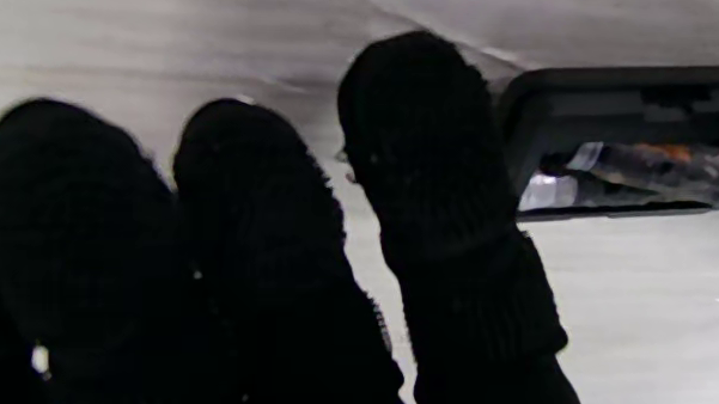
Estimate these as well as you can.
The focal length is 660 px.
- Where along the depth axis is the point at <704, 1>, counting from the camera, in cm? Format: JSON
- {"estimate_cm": 9}
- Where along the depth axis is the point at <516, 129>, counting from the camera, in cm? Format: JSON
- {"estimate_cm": 10}
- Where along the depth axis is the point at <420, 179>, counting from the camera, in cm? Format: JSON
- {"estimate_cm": 8}
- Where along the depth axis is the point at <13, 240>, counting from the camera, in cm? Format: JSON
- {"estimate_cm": 7}
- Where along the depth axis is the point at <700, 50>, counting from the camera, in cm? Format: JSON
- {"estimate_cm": 10}
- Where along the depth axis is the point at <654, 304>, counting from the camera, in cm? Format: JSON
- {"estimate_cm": 18}
